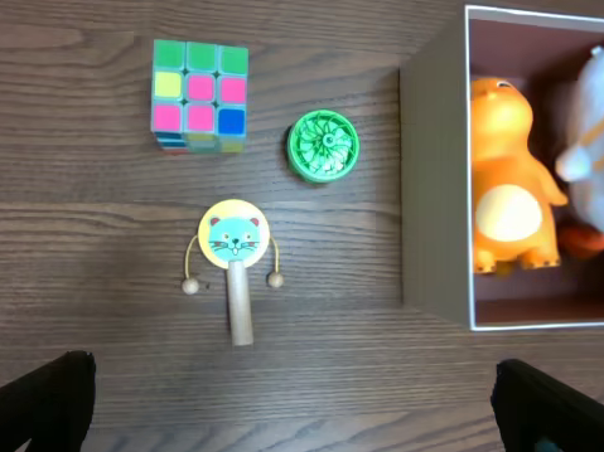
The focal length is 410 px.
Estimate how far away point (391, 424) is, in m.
0.32
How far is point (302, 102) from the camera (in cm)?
31.6
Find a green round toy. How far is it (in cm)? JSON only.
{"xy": [324, 139], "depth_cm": 29.4}
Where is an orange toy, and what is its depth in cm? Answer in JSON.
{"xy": [515, 189], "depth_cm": 26.8}
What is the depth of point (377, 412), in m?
0.32
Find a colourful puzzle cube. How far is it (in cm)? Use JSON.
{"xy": [198, 125], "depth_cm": 24.6}
